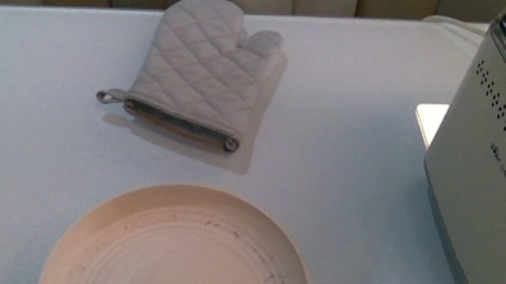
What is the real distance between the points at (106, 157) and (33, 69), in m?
0.626
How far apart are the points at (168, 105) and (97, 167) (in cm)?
10.7
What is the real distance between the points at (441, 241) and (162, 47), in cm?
39.6
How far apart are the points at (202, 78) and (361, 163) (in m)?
0.213
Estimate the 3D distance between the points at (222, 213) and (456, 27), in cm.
51.9
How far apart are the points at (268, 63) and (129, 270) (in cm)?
33.2
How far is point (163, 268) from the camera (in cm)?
45.7
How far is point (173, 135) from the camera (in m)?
0.578
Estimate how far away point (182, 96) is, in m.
0.567
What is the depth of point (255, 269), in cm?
45.3
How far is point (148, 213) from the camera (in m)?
0.481
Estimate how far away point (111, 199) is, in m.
0.487
